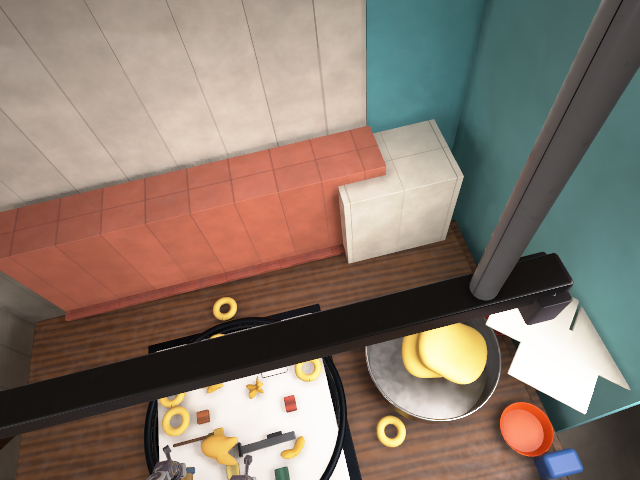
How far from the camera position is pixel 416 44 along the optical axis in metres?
1.842

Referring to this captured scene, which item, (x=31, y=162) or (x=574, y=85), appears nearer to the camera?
(x=574, y=85)

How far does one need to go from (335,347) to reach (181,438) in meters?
1.831

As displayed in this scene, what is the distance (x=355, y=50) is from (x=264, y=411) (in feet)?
5.419

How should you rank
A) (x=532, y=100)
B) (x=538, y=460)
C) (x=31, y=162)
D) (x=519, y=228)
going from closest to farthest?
(x=519, y=228) → (x=532, y=100) → (x=538, y=460) → (x=31, y=162)

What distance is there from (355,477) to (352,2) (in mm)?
1928

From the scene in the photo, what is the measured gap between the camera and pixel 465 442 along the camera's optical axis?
192.3cm

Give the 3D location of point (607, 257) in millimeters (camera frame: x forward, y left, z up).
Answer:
(1413, -929, -57)

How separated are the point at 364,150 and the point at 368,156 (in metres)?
0.041

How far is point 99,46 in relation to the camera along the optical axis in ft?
5.127

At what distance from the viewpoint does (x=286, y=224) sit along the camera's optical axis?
217.0cm

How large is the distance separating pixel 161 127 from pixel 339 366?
138.4 cm

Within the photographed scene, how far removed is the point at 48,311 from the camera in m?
2.990

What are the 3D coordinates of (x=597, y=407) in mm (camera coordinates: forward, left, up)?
(1674, -1062, -641)

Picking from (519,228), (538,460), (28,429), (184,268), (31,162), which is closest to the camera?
(519,228)

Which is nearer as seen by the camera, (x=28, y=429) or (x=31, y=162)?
(x=28, y=429)

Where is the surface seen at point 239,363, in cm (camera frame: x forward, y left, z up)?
(48.7, 9.0, -13.7)

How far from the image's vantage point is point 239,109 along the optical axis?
1.931 meters

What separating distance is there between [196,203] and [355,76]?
901 millimetres

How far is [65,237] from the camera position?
192.8cm

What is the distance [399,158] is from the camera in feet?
6.752

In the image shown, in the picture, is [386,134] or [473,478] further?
[386,134]

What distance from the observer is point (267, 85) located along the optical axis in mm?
1859
